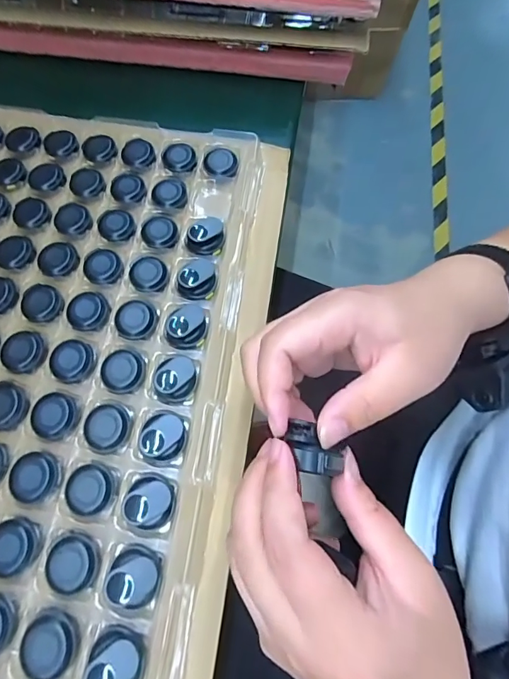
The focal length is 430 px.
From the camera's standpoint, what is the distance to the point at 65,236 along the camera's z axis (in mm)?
310

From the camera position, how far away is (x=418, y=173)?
4.244ft

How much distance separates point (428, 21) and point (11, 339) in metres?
1.878

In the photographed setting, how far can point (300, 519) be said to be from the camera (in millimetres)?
192

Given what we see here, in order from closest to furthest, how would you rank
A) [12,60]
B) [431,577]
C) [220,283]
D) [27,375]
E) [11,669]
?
[431,577], [11,669], [27,375], [220,283], [12,60]

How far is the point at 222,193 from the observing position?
34.5 cm

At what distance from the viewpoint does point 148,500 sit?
10.05 inches

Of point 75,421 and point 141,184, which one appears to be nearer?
point 75,421

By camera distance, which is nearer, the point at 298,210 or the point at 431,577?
the point at 431,577

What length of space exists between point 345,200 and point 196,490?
1.123 metres

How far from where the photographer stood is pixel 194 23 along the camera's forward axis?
342mm

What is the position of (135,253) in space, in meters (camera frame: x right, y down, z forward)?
(-0.093, -0.067, 0.311)

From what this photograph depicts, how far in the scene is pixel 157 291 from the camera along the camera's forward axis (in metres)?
0.304

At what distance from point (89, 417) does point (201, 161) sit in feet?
0.728

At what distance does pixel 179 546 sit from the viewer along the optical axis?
0.259 m

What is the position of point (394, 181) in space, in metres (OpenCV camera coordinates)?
(0.407, -0.482, 1.280)

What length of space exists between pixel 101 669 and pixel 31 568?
0.206 ft

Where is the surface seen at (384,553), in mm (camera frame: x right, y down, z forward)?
(53, 89, 209)

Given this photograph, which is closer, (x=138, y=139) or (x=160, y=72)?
(x=138, y=139)

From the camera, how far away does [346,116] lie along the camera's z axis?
132.0 cm

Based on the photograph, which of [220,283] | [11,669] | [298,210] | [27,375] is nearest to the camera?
[11,669]

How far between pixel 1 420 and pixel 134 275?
0.430ft
